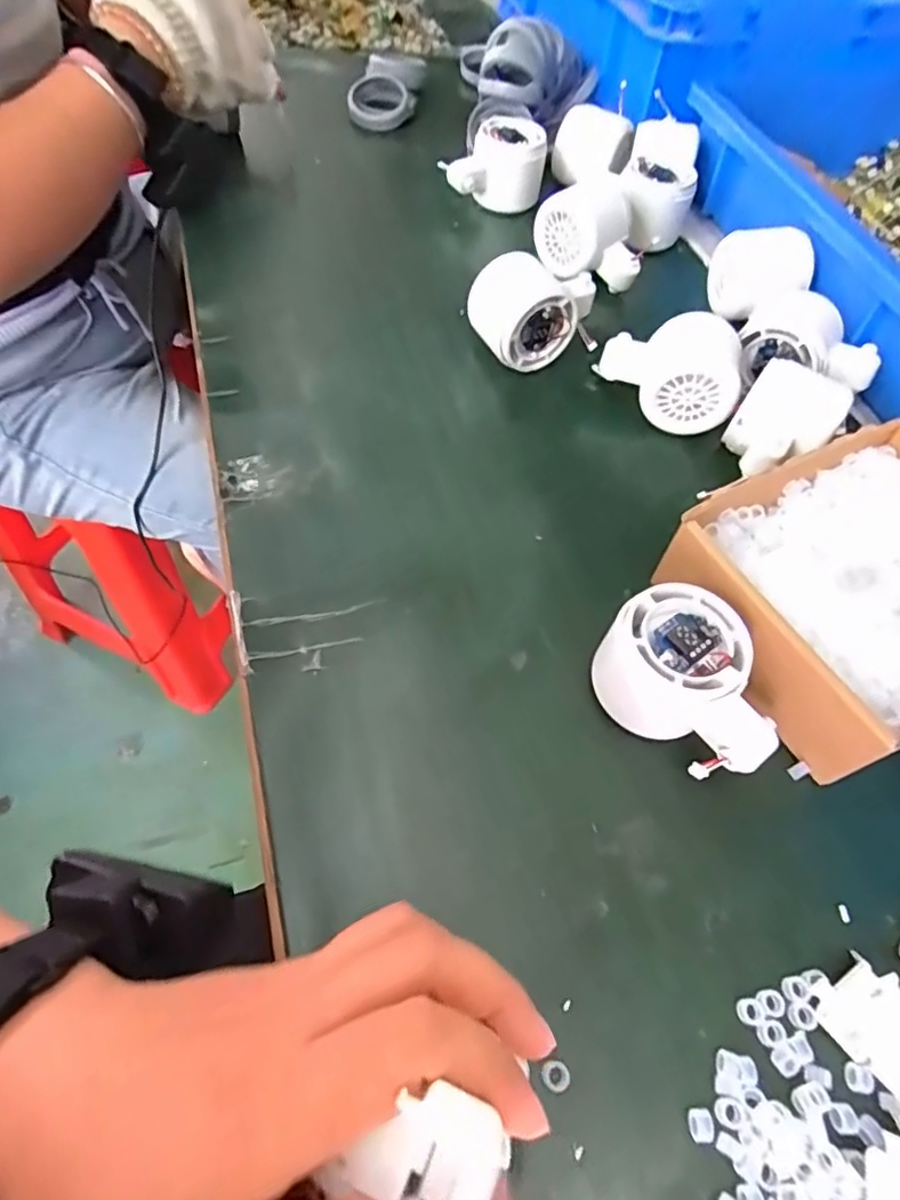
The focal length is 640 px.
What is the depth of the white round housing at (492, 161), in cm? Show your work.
Opposite edges: (440, 165), (545, 165)
True size ≈ 8.9 cm
Size in the image = 545 − 440 = 105 px
Distance from the camera = focal length × true size / size in the image = 640 × 8.9 / 105 = 54.2 cm
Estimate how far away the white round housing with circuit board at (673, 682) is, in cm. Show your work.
Opposite edges: (696, 586), (697, 780)
True size ≈ 8.7 cm
Size in the image = √((697 − 696)² + (780 − 586)²) = 194 px
Distance from the camera = focal length × true size / size in the image = 640 × 8.7 / 194 = 28.7 cm
